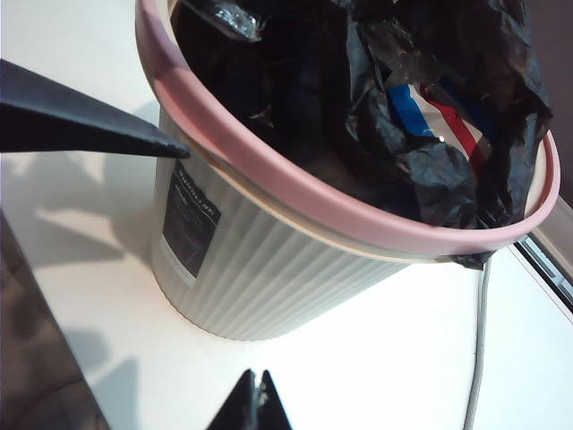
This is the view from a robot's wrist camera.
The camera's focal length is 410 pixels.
How far forward is the crinkled black garbage bag at pixel (358, 54), measured from the fingertips along where the gripper points?
92 mm
In this wrist-cam shot, is the crinkled black garbage bag at pixel (358, 54) right of the fingers? Write 1 for yes and 0 for no.
1
